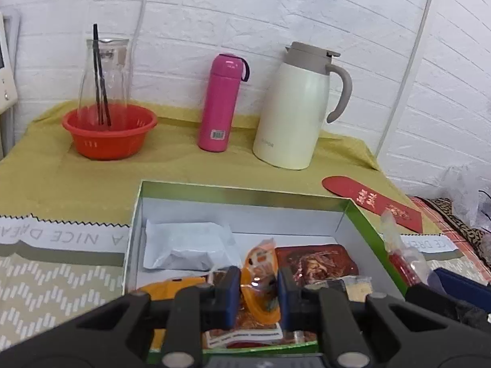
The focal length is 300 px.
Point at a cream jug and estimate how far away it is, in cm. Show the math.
Pixel: (294, 111)
Opposite edges: (266, 92), (333, 121)
Span in pixels = sqrt((333 - 266)^2 + (121 - 92)^2) = 73 px
Actual span ≈ 14.8 cm
Distance from the camera = focal length * actual span / span in pixels = 300 * 14.8 / 73 = 60.8 cm
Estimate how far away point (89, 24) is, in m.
0.450
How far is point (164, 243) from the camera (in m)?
0.308
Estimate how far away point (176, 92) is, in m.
0.592
